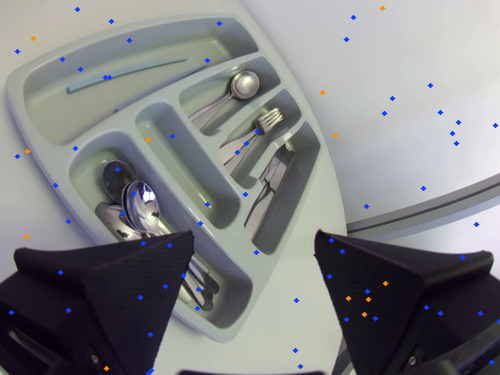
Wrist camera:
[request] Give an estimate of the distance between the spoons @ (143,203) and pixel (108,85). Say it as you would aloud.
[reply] thirteen centimetres
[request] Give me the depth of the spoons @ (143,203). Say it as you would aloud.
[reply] seventeen centimetres
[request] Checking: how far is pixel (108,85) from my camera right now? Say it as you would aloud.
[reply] nineteen centimetres
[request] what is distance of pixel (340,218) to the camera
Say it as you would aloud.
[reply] fifty-three centimetres
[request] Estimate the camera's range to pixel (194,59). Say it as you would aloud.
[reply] thirty centimetres
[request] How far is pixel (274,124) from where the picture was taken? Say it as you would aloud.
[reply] thirty-eight centimetres
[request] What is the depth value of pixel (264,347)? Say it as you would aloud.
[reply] twenty-four centimetres
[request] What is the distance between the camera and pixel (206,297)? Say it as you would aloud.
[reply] twenty-one centimetres
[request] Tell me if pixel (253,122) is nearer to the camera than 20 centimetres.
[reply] no
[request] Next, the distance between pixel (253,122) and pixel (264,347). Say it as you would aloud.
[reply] thirty-two centimetres
